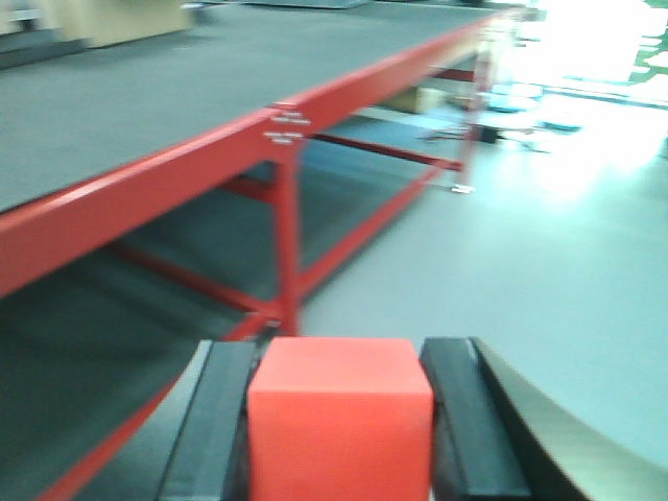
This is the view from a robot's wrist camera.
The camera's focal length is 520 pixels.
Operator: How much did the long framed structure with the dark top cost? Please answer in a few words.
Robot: The photo cannot show that.
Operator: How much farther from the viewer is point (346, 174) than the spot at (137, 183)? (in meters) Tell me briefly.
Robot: Point (346, 174) is 1.72 m farther back.
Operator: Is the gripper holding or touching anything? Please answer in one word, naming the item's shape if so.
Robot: Block
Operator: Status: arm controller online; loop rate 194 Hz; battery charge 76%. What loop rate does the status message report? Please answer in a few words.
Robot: 194 Hz
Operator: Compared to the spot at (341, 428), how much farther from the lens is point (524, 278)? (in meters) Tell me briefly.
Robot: Roughly 1.72 m farther from the camera.
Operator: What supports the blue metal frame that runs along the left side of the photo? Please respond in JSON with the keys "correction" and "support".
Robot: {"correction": "The metal frame is red, not blue.", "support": "upright legs"}
